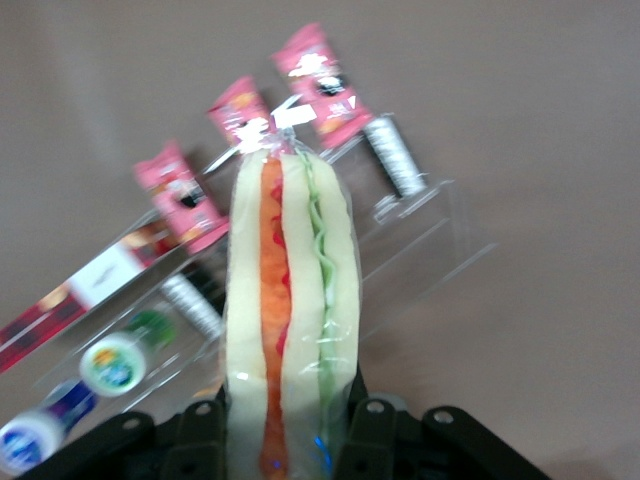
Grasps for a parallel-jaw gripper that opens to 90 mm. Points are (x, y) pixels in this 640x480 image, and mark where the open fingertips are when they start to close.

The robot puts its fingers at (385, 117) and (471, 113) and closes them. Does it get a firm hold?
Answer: No

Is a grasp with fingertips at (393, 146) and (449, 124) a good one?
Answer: No

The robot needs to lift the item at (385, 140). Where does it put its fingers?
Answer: [[365, 172], [411, 145]]

